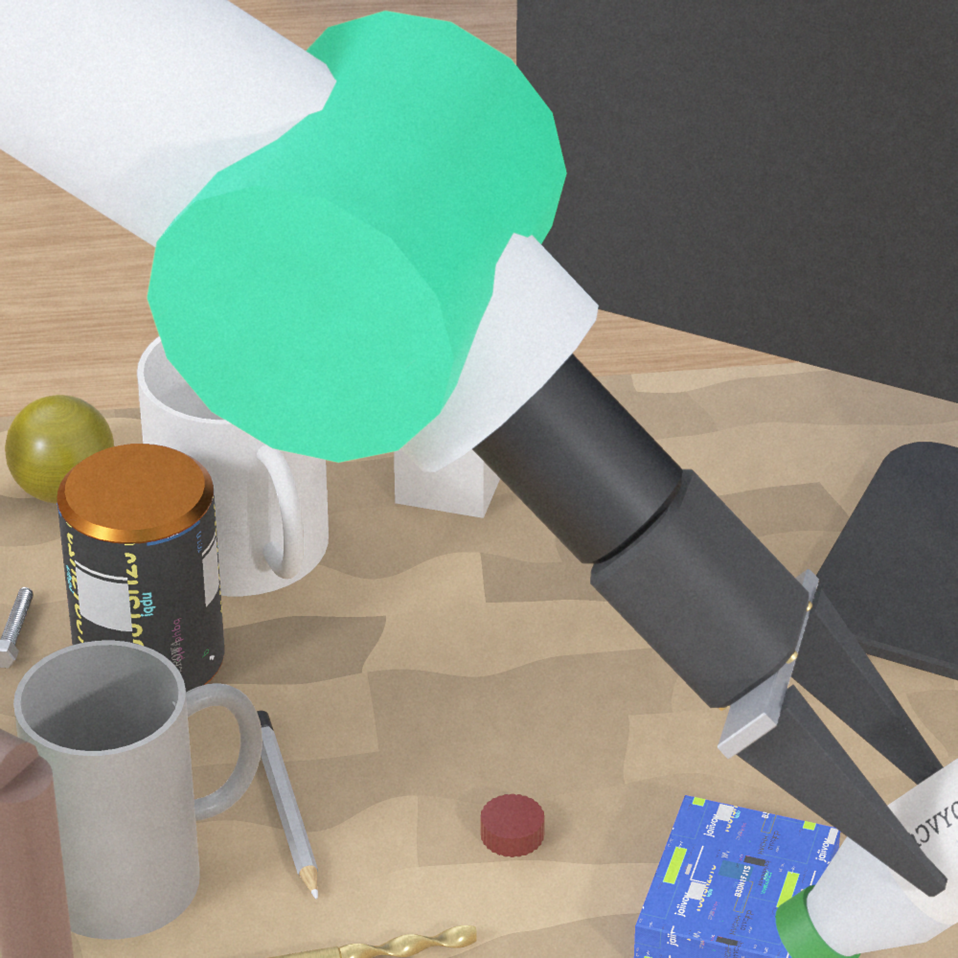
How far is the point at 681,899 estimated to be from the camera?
1398mm

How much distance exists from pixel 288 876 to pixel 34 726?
0.457 feet

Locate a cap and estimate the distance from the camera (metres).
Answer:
(512,825), 1.456 metres

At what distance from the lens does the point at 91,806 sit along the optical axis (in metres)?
1.36

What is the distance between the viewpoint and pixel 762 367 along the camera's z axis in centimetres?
175.4

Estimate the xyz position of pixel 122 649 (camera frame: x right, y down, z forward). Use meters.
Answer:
(-0.158, 0.075, 1.403)

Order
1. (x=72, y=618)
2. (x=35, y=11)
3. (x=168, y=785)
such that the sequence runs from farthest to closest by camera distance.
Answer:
(x=72, y=618)
(x=168, y=785)
(x=35, y=11)

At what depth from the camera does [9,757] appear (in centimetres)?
82.1

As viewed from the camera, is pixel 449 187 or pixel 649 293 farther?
pixel 649 293

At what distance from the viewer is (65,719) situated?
142.1 cm

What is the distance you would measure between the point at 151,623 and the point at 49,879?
66.2 centimetres

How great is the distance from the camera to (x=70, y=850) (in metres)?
1.39

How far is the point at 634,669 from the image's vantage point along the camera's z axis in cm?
155.8

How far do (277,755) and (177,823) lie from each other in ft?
0.36

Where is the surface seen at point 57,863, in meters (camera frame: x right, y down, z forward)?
(-0.112, 0.102, 0.842)

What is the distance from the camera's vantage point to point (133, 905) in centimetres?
140.6

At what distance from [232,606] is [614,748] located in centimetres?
21.6

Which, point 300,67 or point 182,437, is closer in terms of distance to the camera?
point 300,67
